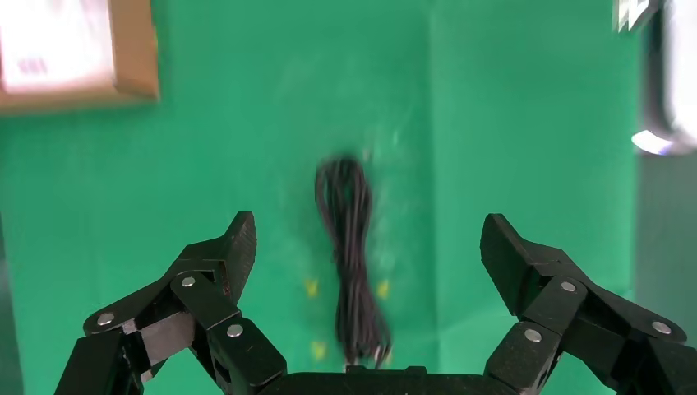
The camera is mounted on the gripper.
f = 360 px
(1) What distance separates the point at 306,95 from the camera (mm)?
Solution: The depth is 295 mm.
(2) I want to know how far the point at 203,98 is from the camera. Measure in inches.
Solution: The camera is 12 in from the point at 203,98.
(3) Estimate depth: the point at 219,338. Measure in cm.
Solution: Approximately 8 cm.
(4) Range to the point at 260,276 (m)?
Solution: The depth is 0.32 m.
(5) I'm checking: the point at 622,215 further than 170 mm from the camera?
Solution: Yep
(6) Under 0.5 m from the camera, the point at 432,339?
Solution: Yep
